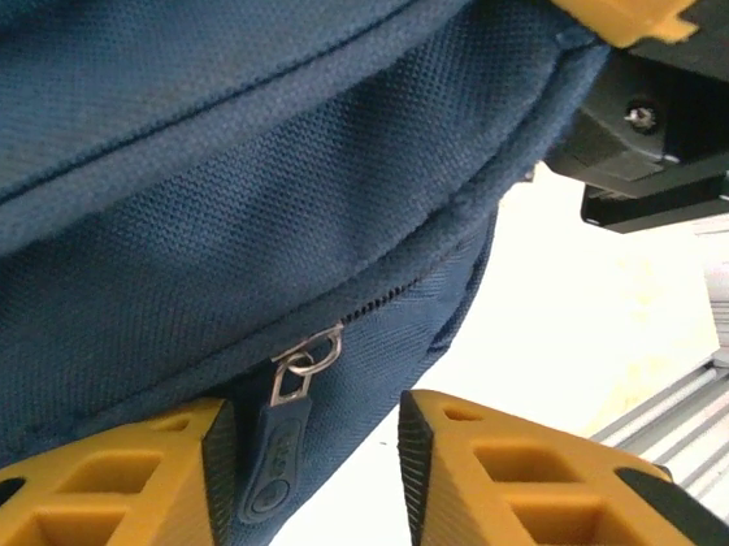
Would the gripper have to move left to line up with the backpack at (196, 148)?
yes
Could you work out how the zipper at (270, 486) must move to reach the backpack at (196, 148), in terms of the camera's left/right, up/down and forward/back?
left: 0.5 centimetres, up: 5.7 centimetres, back: 3.9 centimetres
